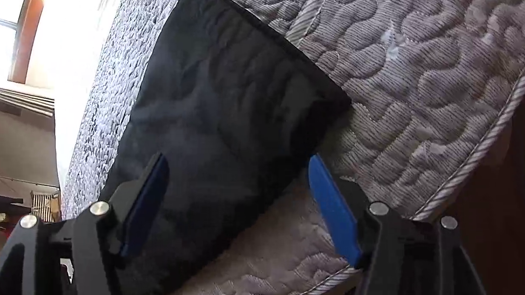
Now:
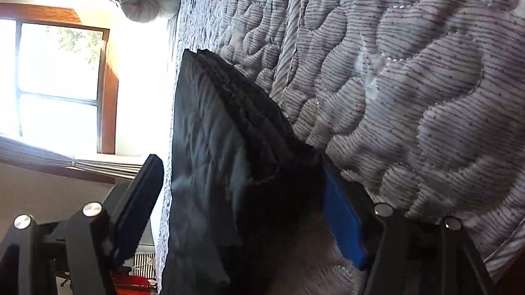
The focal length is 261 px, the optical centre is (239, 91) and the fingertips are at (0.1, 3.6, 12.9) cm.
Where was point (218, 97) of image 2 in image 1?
[259, 32]
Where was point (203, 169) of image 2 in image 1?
[233, 92]
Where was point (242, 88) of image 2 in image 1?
[270, 29]
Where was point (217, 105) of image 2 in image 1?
[260, 38]
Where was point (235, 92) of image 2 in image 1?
[268, 31]
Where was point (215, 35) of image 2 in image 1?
out of view
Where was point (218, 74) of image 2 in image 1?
[243, 12]
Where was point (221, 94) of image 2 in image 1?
[261, 30]
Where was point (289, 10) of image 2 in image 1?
out of view
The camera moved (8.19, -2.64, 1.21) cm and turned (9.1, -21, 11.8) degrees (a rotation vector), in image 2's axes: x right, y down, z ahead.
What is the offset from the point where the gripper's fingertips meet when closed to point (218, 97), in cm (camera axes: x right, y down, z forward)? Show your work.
Same point in image 1: (259, 32)
Lens distortion: small
Without the rotation = (259, 32) rotated by (-9.1, 21, -11.8) degrees = (351, 58)
Shift in x = 351 - 218 = 133 px
Pixels from centre = 351 - 239 = 112 px
Depth = (focal length * move right - pixels from centre * move ahead) / shift = (261 * 8.19 - 112 * 1.21) / 133 = (2137.59 - 135.52) / 133 = 2002.07 / 133 = 15.1 cm
Right of the camera = (x - centre x) * depth / focal length = (218 - 239) * 15.1 / 261 = -1.2 cm
Down from the camera = (y - centre y) * depth / focal length = (97 - 91) * 15.1 / 261 = 0.3 cm
From the fingertips = (right, down, depth) - fingertips = (-1.2, 0.3, 15.1) - (0.1, 3.6, 12.9) = (-1.3, -3.3, 2.2) cm
Between the fingers? no
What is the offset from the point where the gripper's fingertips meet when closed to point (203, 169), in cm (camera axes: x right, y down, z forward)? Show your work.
Same point in image 1: (233, 92)
Lens distortion: small
Without the rotation = (233, 92) rotated by (-9.1, 21, -11.8) degrees = (337, 126)
Shift in x = 337 - 203 = 134 px
Pixels from centre = 337 - 239 = 98 px
Depth = (focal length * move right - pixels from centre * move ahead) / shift = (261 * 8.19 - 98 * 1.21) / 134 = (2137.59 - 118.58) / 134 = 2019.01 / 134 = 15.1 cm
Right of the camera: about -2.1 cm
Down from the camera: about 4.7 cm
From the fingertips = (right, down, depth) - fingertips = (-2.1, 4.7, 15.1) - (0.1, 3.6, 12.9) = (-2.2, 1.1, 2.2) cm
Between the fingers? no
